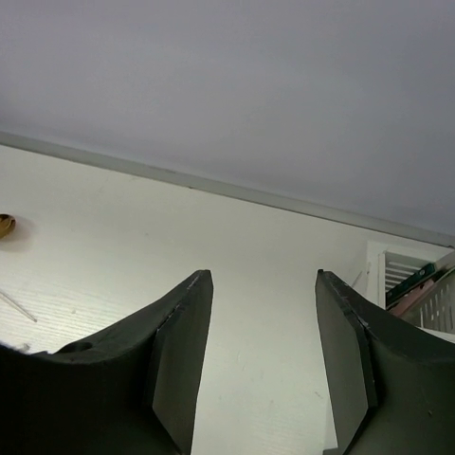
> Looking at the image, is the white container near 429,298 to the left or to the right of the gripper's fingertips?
Right.
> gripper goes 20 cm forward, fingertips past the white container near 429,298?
Yes.
